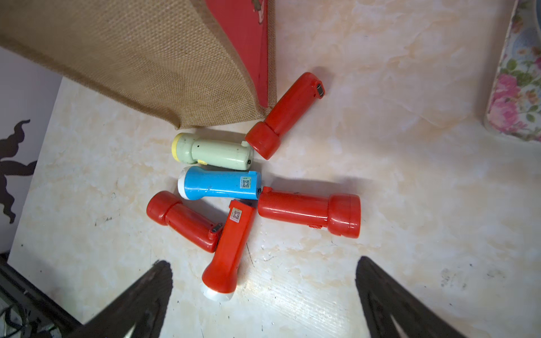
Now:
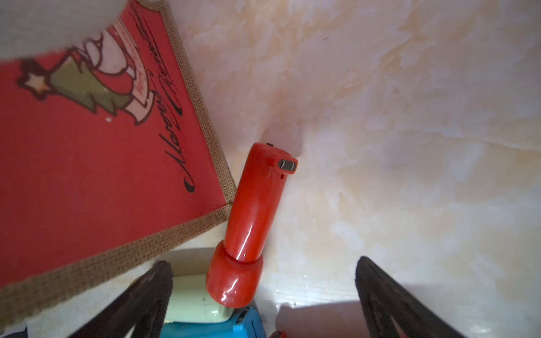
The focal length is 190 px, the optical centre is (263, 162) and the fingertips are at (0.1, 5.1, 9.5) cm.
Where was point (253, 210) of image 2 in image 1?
[292, 105]
